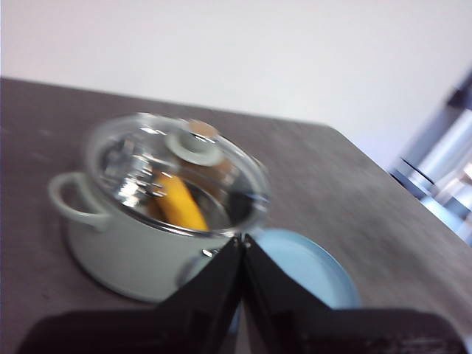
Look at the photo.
Do I correct left or right to get aligned with the lid at (x=166, y=173)? Answer in a sentence.
From the hand's current position, the lid at (x=166, y=173) is to the left.

Compute the distance along the gripper's forward axis from the finger tips to the lid at (x=166, y=173). Answer in a sentence.
For the fingertips to be even with the lid at (x=166, y=173), the arm must advance 14.0 inches.

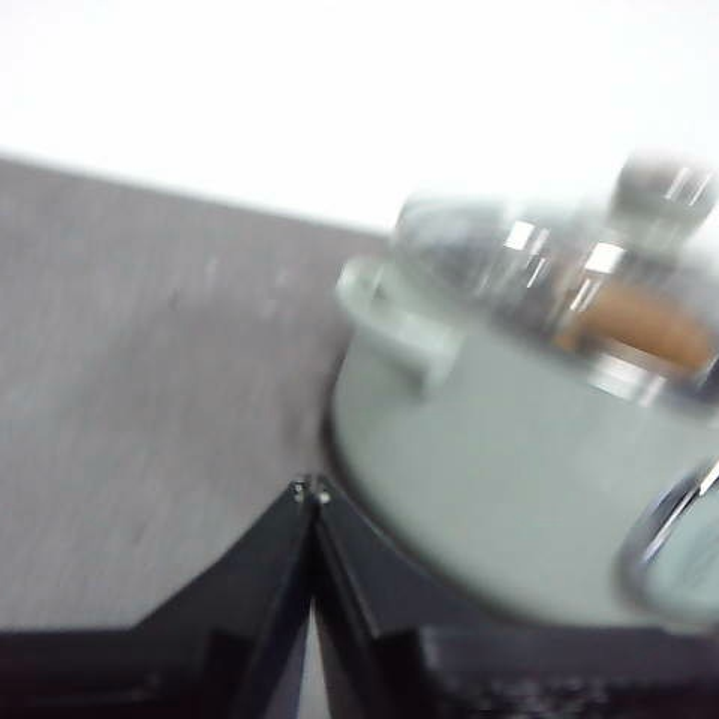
Do I correct left or right to get aligned with the lid at (x=664, y=336)? Answer in a sentence.
From the hand's current position, the lid at (x=664, y=336) is to the right.

Compute the distance along the gripper's forward axis from the finger tips to the lid at (x=664, y=336). Answer in a sentence.
For the fingertips to be even with the lid at (x=664, y=336), the arm must advance 11.4 inches.

